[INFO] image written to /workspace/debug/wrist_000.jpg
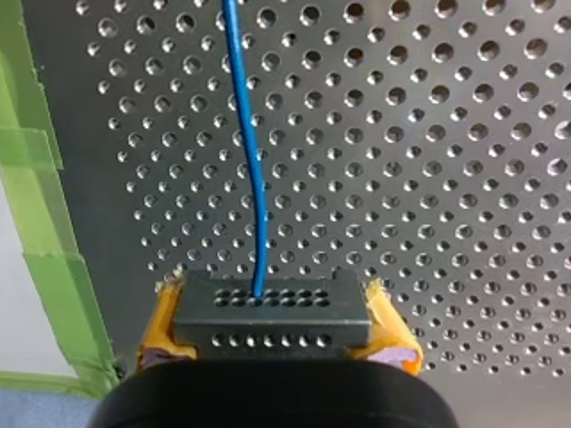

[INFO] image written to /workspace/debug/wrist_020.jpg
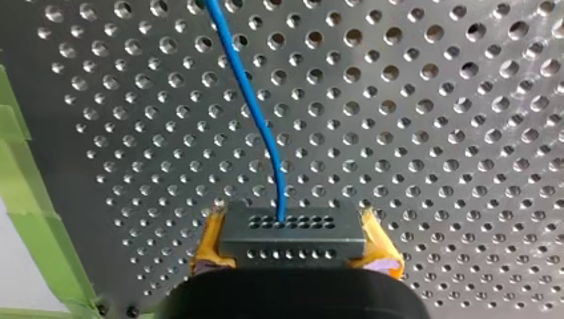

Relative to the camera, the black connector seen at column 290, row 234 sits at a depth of 113 mm.
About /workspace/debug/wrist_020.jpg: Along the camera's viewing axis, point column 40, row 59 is 234 mm out.
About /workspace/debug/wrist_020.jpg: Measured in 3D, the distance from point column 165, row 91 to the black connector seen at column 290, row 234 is 157 mm.
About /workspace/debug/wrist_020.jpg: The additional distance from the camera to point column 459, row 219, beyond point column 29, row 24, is 45 mm.
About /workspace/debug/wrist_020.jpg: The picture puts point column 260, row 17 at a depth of 207 mm.
